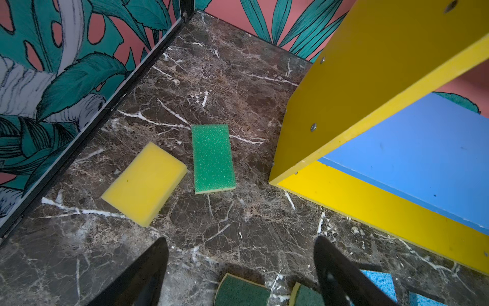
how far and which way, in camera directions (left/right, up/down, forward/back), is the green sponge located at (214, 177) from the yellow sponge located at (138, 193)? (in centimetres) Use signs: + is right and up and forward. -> 10.3, 1.5, 4.2
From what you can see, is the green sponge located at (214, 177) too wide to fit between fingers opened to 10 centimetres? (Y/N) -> N
